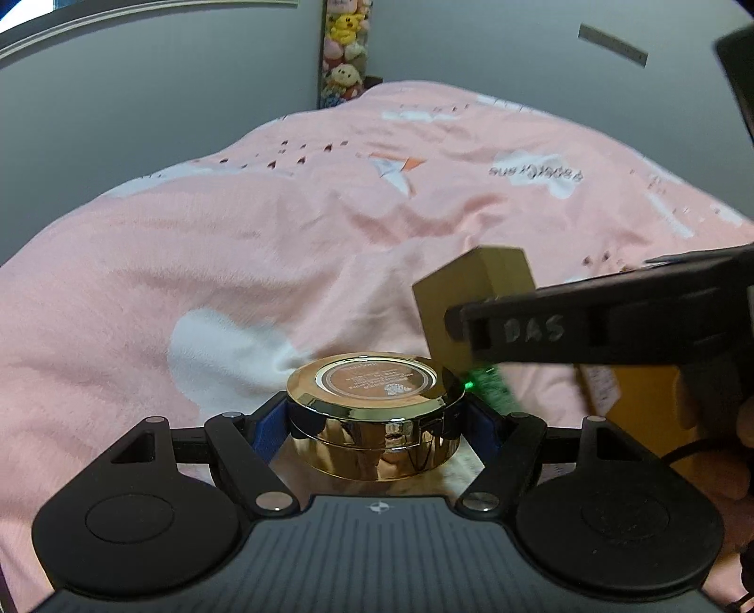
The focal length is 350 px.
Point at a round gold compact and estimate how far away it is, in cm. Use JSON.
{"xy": [367, 416], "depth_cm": 10.9}
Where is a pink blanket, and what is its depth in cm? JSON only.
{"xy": [179, 296], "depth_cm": 15.6}
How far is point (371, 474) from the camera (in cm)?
11.0
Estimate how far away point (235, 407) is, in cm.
15.9
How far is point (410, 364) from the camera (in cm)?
14.7
